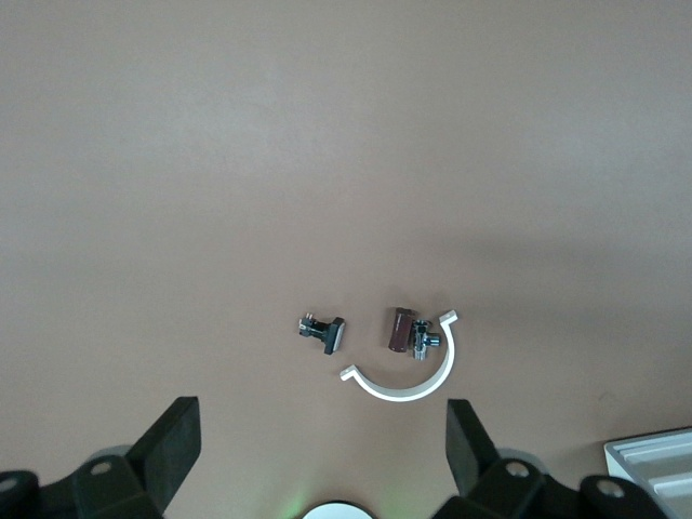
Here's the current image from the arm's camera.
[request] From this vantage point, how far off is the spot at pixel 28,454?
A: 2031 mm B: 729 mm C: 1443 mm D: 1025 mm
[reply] B: 729 mm
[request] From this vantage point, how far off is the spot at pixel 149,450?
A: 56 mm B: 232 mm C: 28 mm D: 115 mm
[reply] D: 115 mm
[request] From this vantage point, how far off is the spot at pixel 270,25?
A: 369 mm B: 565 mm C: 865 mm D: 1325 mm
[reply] B: 565 mm
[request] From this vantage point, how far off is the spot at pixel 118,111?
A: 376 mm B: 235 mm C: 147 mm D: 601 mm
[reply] D: 601 mm
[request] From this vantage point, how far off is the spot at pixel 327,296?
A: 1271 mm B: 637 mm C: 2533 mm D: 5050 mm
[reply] B: 637 mm
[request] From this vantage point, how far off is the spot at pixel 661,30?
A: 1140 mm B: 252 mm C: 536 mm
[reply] C: 536 mm
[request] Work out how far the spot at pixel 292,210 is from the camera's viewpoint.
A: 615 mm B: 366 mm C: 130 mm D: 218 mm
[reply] A: 615 mm
